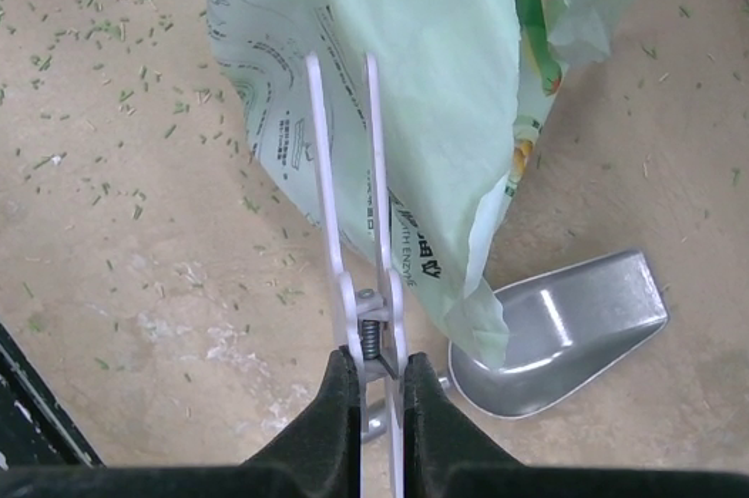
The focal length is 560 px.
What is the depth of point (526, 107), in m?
0.27
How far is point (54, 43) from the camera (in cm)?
34.9
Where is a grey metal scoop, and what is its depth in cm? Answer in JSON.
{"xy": [577, 316], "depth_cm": 36.2}
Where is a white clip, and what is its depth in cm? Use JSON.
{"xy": [369, 316], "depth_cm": 14.7}
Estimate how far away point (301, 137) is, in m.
0.27
